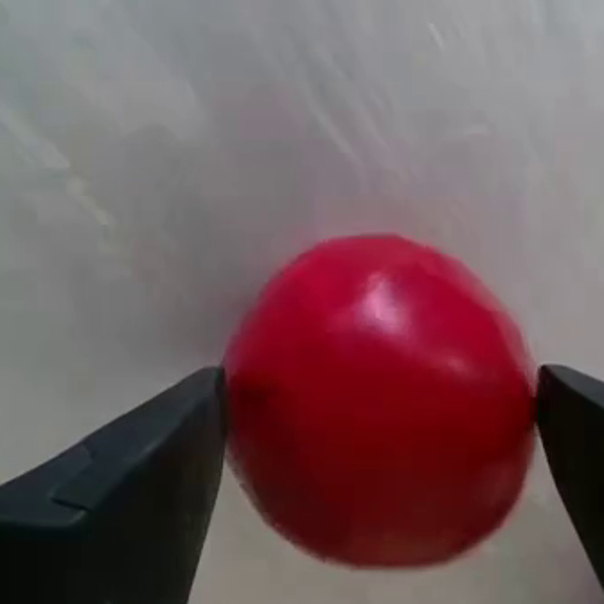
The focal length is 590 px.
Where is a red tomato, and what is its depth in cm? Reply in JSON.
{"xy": [380, 369], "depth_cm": 10.4}
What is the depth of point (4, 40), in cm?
13.4
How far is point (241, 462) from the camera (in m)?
0.12
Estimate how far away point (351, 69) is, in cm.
14.5
